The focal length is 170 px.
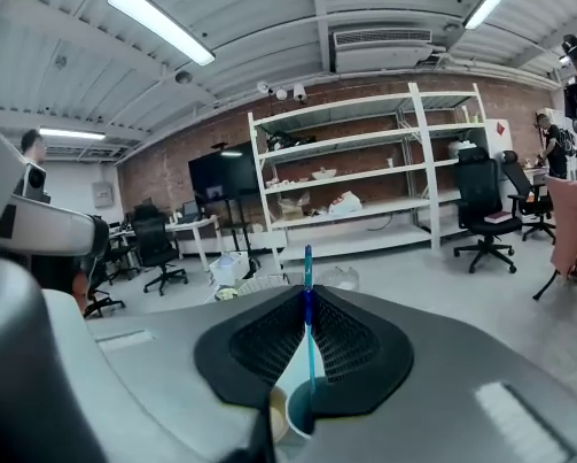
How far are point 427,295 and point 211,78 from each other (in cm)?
372.4

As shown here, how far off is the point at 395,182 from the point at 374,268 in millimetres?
1286

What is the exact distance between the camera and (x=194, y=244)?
3.261 meters

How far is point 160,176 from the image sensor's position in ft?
10.563

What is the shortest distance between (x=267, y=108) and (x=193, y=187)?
1.703 m

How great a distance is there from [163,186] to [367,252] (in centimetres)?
404.4

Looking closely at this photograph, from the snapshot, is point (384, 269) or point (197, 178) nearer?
point (384, 269)

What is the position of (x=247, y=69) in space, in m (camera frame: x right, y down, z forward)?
(-0.691, -2.326, 1.881)

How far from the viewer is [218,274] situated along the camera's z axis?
1647 millimetres

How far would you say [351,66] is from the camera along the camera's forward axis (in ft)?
5.232

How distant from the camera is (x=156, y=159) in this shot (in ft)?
10.332

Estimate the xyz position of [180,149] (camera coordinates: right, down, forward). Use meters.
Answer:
(-2.156, -1.504, 2.917)

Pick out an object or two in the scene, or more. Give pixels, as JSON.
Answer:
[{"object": "stick", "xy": [309, 309]}, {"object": "cup", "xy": [297, 410]}]

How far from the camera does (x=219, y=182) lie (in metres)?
2.361

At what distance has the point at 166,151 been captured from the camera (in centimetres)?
302.1

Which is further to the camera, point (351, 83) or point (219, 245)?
point (219, 245)

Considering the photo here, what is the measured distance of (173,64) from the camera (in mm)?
1425

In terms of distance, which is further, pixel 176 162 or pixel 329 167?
pixel 176 162
